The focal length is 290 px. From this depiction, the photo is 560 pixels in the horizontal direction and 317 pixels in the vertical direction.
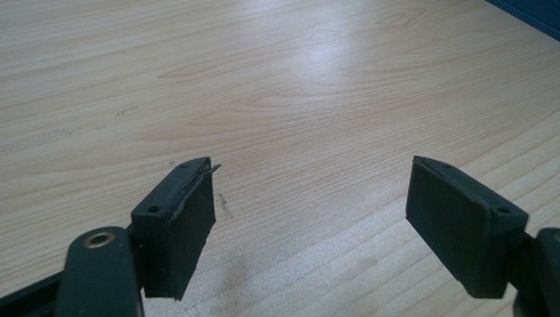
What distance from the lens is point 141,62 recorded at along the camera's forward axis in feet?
0.725

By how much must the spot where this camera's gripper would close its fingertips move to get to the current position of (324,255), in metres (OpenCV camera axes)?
(0.012, 0.040, 0.026)

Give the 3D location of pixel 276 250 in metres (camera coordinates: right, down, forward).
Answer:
(-0.002, 0.045, 0.140)

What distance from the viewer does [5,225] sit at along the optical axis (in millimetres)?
145

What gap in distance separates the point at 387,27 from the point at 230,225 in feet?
0.740

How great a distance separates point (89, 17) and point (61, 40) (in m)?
0.036

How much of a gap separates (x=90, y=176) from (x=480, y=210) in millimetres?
182

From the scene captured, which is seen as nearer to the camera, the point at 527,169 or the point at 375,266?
the point at 375,266

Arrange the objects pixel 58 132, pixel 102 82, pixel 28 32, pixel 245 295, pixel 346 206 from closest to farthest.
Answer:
pixel 245 295 → pixel 346 206 → pixel 58 132 → pixel 102 82 → pixel 28 32

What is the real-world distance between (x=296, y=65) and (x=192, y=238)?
0.576ft

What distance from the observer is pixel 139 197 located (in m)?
0.155

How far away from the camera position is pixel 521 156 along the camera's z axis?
6.97 inches

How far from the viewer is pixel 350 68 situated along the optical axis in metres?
0.223

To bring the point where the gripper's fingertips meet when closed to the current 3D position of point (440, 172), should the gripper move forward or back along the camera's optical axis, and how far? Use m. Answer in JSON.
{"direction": "back", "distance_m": 0.029}

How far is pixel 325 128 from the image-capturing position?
0.612 feet

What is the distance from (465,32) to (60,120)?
0.331 metres

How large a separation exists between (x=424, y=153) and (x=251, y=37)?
0.166 metres

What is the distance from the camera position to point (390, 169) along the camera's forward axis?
0.555ft

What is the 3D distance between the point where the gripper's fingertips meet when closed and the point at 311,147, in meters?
0.066

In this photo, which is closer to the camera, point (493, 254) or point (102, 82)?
point (493, 254)

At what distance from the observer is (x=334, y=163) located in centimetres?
17.1

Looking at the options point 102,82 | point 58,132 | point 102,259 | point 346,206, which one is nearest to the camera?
point 102,259

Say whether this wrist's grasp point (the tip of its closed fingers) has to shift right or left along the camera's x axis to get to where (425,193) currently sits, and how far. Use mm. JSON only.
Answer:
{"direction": "right", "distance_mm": 36}

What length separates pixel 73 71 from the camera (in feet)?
0.700

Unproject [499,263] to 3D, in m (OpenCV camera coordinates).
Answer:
(0.052, 0.025, 0.068)

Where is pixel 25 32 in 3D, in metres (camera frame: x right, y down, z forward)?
(-0.215, -0.107, 0.241)

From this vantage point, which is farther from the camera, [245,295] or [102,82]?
[102,82]
